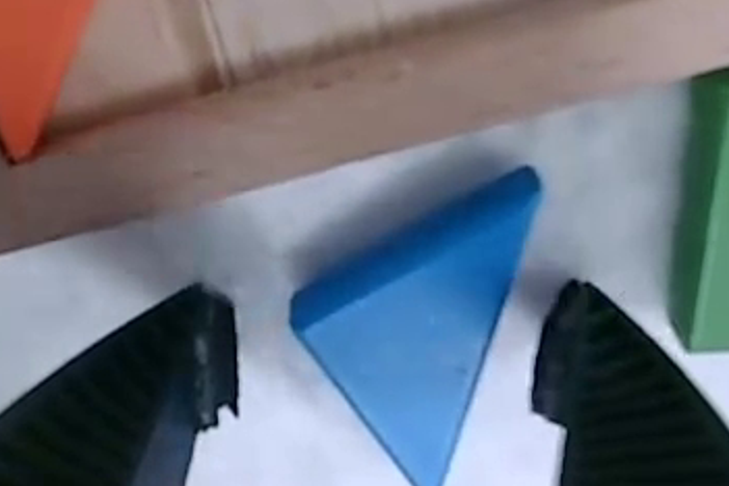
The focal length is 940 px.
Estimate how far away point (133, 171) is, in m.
0.11
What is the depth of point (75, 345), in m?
0.13
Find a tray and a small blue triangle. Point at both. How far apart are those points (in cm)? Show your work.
Tray: pixel (426, 82), depth ≈ 10.7 cm
Small blue triangle: pixel (422, 310), depth ≈ 11.8 cm
Offset in the image plane ≈ 2.8 cm
Depth offset = 11.8 - 10.7 = 1.1 cm
Straight-line distance = √(offset in the image plane² + depth offset²) = √(2.8² + 1.1²) = 3.0 cm
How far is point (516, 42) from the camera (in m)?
0.11
